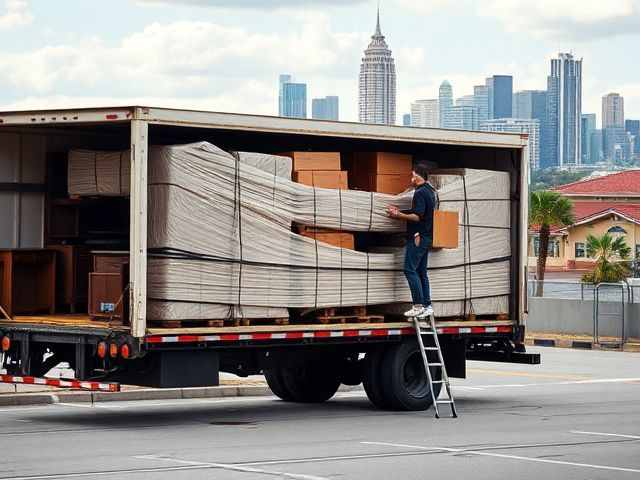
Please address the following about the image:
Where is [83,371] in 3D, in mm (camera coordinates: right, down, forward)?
(-2510, 1395, 15340)

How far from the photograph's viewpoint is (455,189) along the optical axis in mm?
18239

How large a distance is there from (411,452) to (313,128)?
454 centimetres

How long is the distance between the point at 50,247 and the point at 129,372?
8.19 ft

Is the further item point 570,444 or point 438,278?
point 438,278

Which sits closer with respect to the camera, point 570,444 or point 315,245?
point 570,444

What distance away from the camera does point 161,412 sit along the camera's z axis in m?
17.4

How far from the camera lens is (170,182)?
15273 millimetres

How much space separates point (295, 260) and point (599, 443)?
417 cm

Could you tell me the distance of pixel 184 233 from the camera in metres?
15.4

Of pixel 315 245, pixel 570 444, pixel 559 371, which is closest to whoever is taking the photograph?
pixel 570 444

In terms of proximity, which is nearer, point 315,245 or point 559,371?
point 315,245

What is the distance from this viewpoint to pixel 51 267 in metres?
17.1

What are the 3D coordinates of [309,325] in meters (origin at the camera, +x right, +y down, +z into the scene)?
(-0.12, 0.98, 16.67)

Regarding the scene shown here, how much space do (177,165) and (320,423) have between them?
10.7 ft

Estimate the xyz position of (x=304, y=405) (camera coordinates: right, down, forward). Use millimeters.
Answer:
(-197, 2102, 18390)

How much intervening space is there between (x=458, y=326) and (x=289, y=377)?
227cm

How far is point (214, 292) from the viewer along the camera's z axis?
1578 centimetres

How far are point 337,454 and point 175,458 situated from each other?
4.91 ft

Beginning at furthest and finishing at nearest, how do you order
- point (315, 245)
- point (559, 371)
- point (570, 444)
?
1. point (559, 371)
2. point (315, 245)
3. point (570, 444)

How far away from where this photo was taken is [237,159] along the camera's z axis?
52.7 ft

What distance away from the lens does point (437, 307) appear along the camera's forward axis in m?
18.0

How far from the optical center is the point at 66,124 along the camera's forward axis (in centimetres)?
1579
